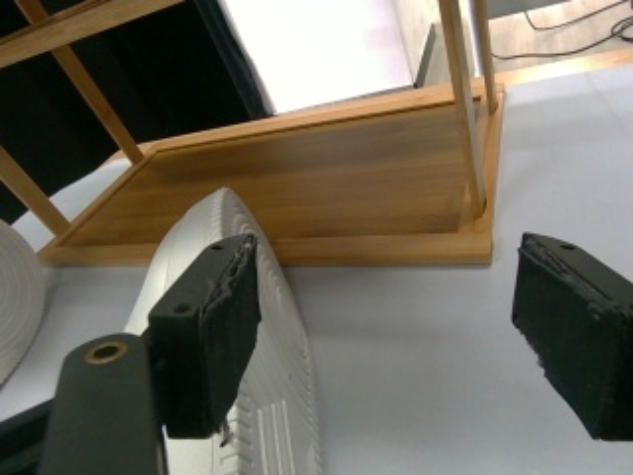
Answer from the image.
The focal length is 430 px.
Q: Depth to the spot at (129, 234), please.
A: 44.8 cm
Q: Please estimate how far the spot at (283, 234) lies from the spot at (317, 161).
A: 10.4 cm
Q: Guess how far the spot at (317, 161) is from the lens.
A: 42.2 cm
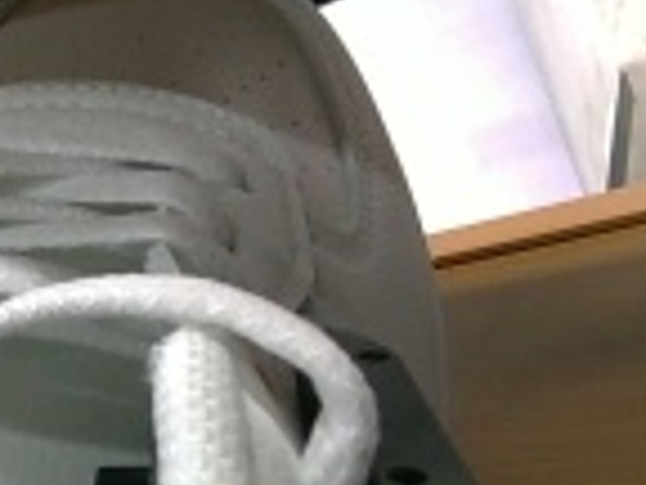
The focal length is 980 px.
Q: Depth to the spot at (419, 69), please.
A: 186.2 cm
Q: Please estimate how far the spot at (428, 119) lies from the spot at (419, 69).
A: 10.4 cm
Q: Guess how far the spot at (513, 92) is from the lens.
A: 186.8 cm
